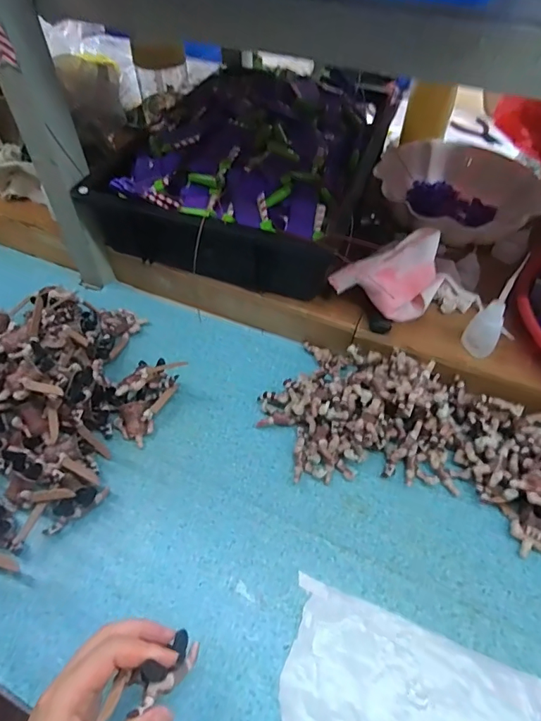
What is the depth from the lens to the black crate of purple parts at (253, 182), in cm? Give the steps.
Opposite edges: (73, 188), (337, 259)
True size across the view ≈ 36.6 cm
Size in the image = √((337 − 73)² + (259 − 188)²) = 273 px
Focal length ≈ 440 px
Depth = focal length × true size ÷ size in the image = 440 × 36.6 ÷ 273 = 59.0 cm
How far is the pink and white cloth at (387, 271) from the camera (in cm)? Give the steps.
Opposite edges: (330, 286), (440, 232)
True size across the view ≈ 13.5 cm
Size in the image = √((440 − 330)² + (286 − 232)²) = 123 px
Depth = focal length × true size ÷ size in the image = 440 × 13.5 ÷ 123 = 48.3 cm
